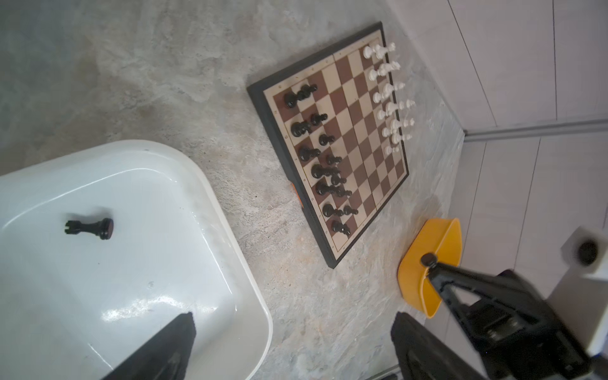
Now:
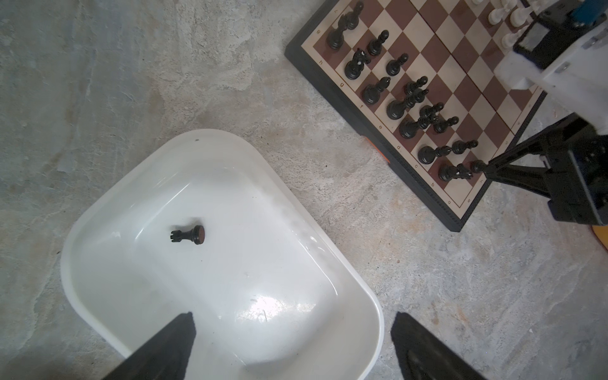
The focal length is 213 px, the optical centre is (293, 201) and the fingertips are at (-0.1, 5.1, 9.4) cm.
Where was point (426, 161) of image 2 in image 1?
[326, 215]
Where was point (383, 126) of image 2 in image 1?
[306, 179]
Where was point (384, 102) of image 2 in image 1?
[311, 162]
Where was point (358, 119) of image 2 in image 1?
[290, 168]
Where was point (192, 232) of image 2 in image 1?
[99, 226]
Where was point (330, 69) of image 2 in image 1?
[281, 120]
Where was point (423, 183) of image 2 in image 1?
[320, 229]
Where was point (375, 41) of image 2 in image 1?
[317, 116]
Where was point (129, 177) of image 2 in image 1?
[40, 167]
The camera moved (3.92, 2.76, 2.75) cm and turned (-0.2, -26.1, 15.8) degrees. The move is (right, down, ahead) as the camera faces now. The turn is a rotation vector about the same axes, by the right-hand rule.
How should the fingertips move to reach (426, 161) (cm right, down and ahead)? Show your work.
In image 1: (326, 215)
Lens distortion: small, but non-square pixels can throw off triangulation
Depth by eye ≈ 25.1 cm
Right of the camera ≈ 15.7 cm
Down from the camera ≈ -4.4 cm
From the fingertips = (right, down, depth) - fingertips = (15.7, -4.4, 25.1) - (-0.1, 5.1, 9.4) = (15.8, -9.5, 15.7) cm
Would the fingertips close on that exact spot? no
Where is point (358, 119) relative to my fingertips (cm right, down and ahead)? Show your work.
In image 1: (290, 168)
Lens distortion: small, but non-square pixels can throw off triangulation
Depth by eye ≈ 23.8 cm
Right of the camera ≈ 7.3 cm
Down from the camera ≈ -8.6 cm
From the fingertips = (right, down, depth) - fingertips = (7.3, -8.6, 23.8) - (-0.1, 5.1, 9.4) = (7.4, -13.7, 14.4) cm
Would the fingertips close on that exact spot? no
